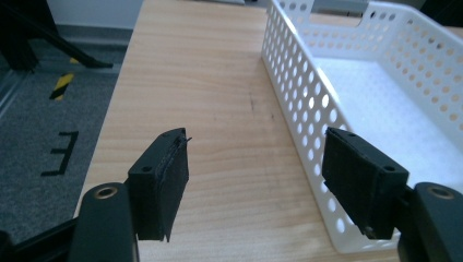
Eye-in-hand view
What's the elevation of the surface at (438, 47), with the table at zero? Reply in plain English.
Relative to the table, the height of the surface at (438, 47) is 0.065 m.
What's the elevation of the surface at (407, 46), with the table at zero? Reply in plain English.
The surface at (407, 46) is 0.047 m above the table.
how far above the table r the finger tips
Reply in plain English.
The fingertips are 0.090 m off the table.
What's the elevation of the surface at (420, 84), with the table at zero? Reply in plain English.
Relative to the table, the height of the surface at (420, 84) is 0.024 m.
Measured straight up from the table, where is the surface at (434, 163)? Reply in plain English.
Relative to the table, the height of the surface at (434, 163) is 0.000 m.
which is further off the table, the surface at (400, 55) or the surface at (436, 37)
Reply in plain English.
Of the surface at (400, 55) and the surface at (436, 37), the surface at (436, 37) is higher.
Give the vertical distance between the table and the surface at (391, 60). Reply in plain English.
Relative to the table, the height of the surface at (391, 60) is 0.019 m.
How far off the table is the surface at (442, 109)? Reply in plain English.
The surface at (442, 109) is 0.020 m above the table.
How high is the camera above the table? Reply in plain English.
The camera is 0.177 m above the table.
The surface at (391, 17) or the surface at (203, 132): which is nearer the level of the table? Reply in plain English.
Of the surface at (391, 17) and the surface at (203, 132), the surface at (203, 132) is lower.
